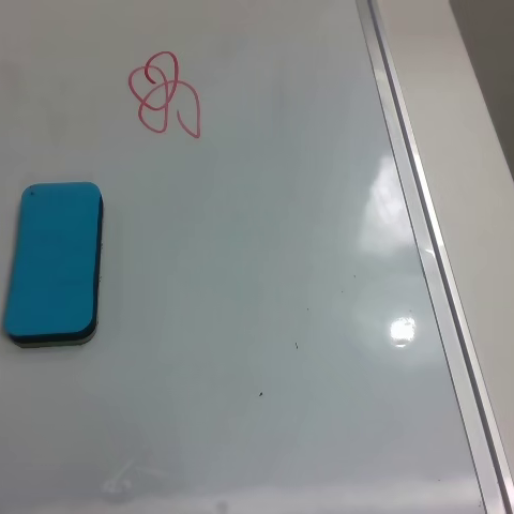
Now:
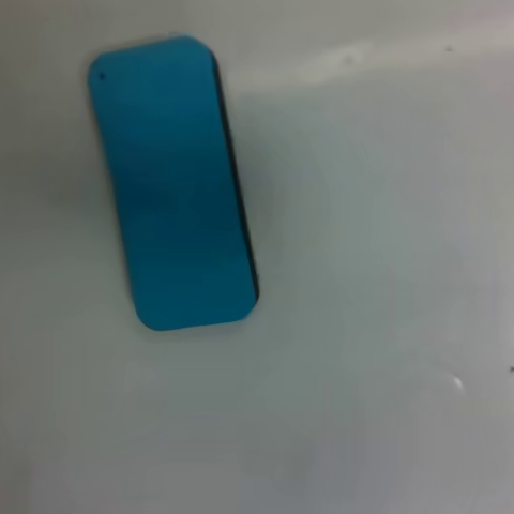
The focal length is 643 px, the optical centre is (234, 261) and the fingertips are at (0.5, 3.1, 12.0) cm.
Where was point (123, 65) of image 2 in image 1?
[47, 190]
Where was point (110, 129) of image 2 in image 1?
[27, 219]
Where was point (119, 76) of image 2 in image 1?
[43, 195]
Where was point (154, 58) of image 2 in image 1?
[67, 189]
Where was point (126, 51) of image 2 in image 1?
[51, 184]
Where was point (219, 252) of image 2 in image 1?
[75, 293]
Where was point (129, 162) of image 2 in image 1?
[31, 237]
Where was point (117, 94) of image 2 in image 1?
[37, 203]
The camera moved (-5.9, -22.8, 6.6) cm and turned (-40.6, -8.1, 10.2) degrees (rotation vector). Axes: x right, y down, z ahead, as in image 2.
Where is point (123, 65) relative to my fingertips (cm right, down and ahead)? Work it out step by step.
Same point in image 1: (47, 190)
Lens distortion: small
Without the rotation = (47, 190) rotated by (40.6, 8.1, -10.2) degrees = (26, -356)
Disparity in y = -356 - 65 = -421 px
Pixels from centre = -356 - 261 = -617 px
Depth = (focal length * move down - pixels from centre * move ahead) / disparity = (643 * (-22.8) - (-617) * 6.6) / (-421) = (-14660.4 - (-4072.2)) / (-421) = -10588.2 / (-421) = 25.2 cm
Right of the camera = (x - centre x) * depth / focal length = (123 - 234) * 25.2 / 643 = -4.4 cm
Down from the camera = (y - centre y) * depth / focal length = (65 - 261) * 25.2 / 643 = -7.7 cm
From the fingertips = (right, down, depth) - fingertips = (-4.4, -7.7, 25.2) - (0.5, 3.1, 12.0) = (-4.9, -10.8, 13.2) cm
Is that point where the fingertips would close? no
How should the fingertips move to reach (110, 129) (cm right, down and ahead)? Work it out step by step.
Same point in image 1: (27, 219)
Lens distortion: small
Without the rotation = (27, 219) rotated by (40.6, 8.1, -10.2) degrees = (18, -297)
Disparity in y = -297 - 129 = -426 px
Pixels from centre = -297 - 261 = -558 px
Depth = (focal length * move down - pixels from centre * move ahead) / disparity = (643 * (-22.8) - (-558) * 6.6) / (-426) = (-14660.4 - (-3682.8)) / (-426) = -10977.6 / (-426) = 25.8 cm
Right of the camera = (x - centre x) * depth / focal length = (110 - 234) * 25.8 / 643 = -5.0 cm
Down from the camera = (y - centre y) * depth / focal length = (129 - 261) * 25.8 / 643 = -5.3 cm
From the fingertips = (right, down, depth) - fingertips = (-5.0, -5.3, 25.8) - (0.5, 3.1, 12.0) = (-5.5, -8.4, 13.8) cm
Is that point where the fingertips would close? no
